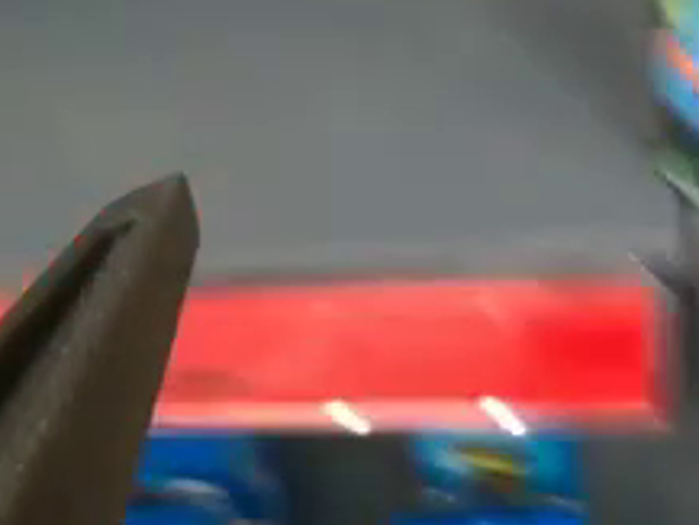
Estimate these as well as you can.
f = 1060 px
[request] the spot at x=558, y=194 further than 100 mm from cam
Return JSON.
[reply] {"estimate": true}
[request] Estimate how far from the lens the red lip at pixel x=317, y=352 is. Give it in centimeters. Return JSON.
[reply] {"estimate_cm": 29.9}
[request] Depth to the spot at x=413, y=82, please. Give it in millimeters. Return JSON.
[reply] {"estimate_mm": 332}
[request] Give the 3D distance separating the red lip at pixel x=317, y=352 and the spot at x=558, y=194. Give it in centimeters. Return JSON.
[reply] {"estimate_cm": 8.1}
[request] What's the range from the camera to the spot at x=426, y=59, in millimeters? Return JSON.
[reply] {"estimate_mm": 338}
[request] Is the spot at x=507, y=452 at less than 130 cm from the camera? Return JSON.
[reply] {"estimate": true}
